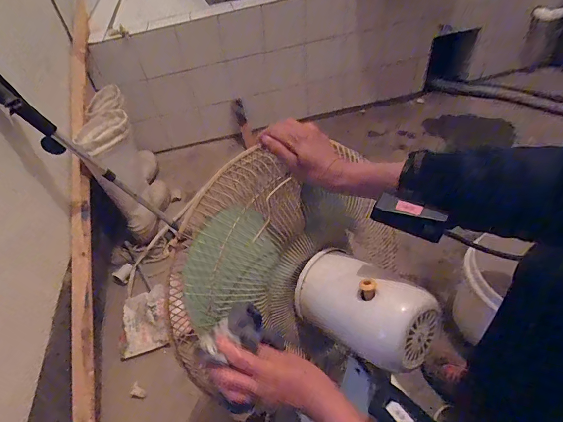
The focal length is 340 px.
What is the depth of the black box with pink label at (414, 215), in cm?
35.1
